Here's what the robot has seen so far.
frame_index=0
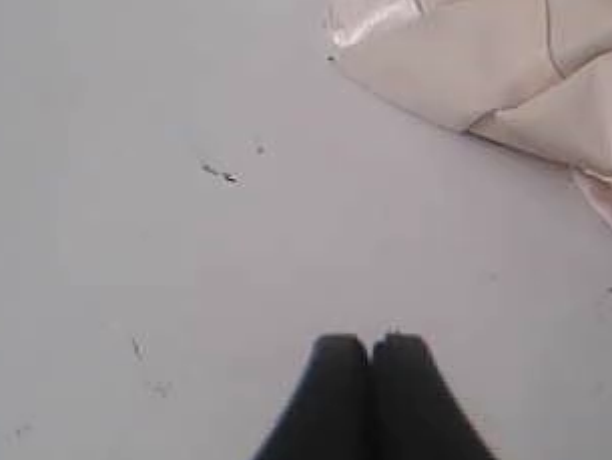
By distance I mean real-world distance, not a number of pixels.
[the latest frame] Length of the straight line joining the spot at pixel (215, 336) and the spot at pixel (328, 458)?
Somewhere around 19.4 centimeters.
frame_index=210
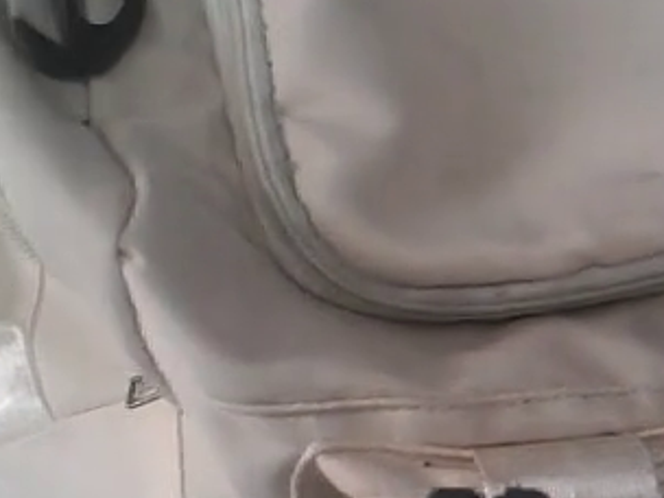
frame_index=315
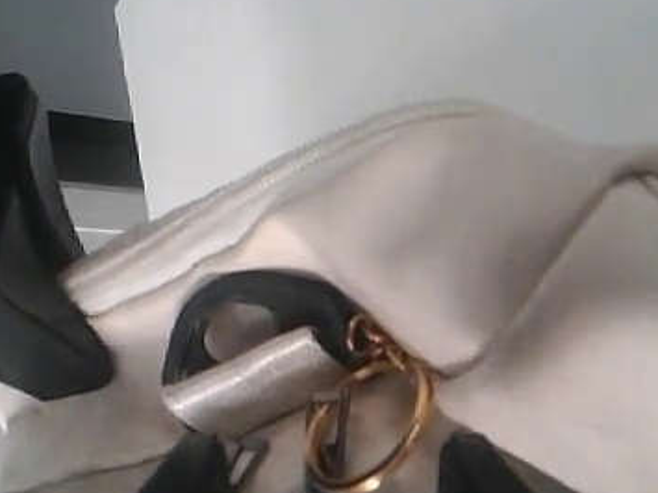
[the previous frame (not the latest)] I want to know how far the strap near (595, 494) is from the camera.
It's 21.8 centimeters away.
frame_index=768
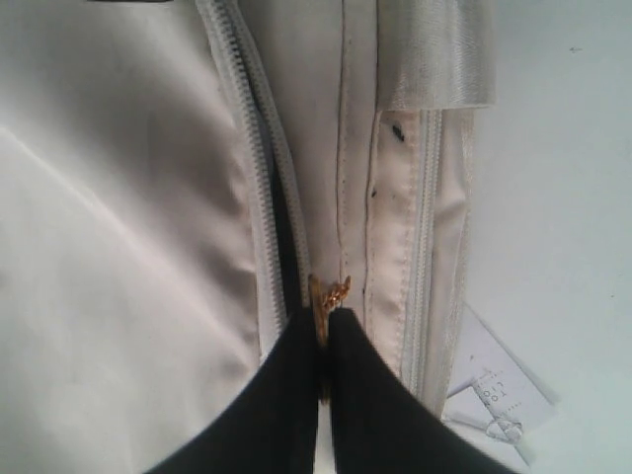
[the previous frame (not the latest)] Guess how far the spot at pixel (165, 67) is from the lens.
It's 59.6 centimeters away.
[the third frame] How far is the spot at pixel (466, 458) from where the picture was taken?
About 11.3 centimeters from the camera.
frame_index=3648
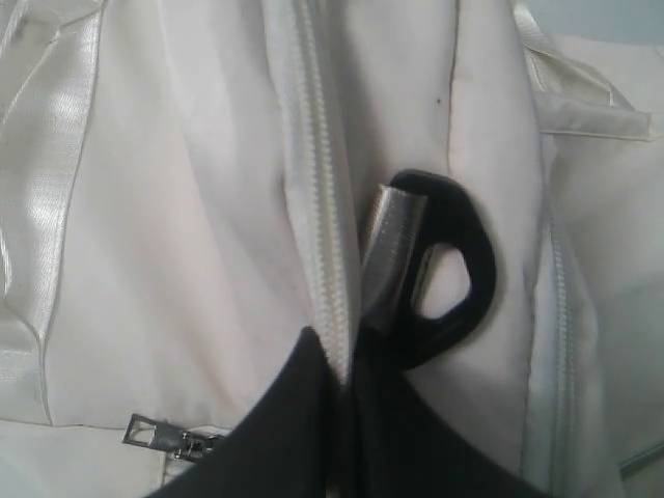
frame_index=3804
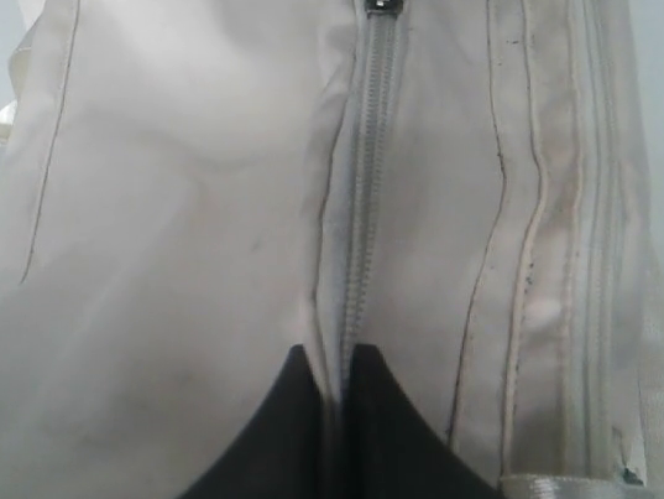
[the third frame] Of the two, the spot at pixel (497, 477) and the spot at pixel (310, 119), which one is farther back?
It would be the spot at pixel (310, 119).
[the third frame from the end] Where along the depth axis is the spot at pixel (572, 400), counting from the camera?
It's 29.9 centimeters away.
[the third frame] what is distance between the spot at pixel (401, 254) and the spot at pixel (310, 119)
Somewhere around 30.2 centimeters.
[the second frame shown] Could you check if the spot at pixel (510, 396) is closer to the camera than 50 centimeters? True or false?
True
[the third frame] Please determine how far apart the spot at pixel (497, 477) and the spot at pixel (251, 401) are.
Around 9.1 centimeters, point to point.
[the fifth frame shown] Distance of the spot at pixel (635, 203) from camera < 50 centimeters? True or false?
True
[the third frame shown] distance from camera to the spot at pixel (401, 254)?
The camera is 15.5 centimeters from the spot at pixel (401, 254).
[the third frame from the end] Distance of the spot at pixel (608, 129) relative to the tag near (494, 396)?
Straight line: 17.4 centimeters.
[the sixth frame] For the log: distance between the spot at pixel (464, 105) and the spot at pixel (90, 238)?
Around 15.2 centimeters, point to point.
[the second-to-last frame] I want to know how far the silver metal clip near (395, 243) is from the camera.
The depth is 12.7 centimeters.
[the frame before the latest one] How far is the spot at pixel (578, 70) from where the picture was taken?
The camera is 35.0 centimeters from the spot at pixel (578, 70).
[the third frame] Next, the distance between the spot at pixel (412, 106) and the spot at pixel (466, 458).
Roughly 7.2 centimeters in a straight line.
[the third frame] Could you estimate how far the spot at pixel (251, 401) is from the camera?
18.9 centimeters.
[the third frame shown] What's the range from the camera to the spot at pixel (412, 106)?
16.3 centimeters or so.
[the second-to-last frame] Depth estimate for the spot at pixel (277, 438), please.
Approximately 7.3 centimeters.
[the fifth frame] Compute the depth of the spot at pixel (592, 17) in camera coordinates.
It's about 51.4 centimeters away.
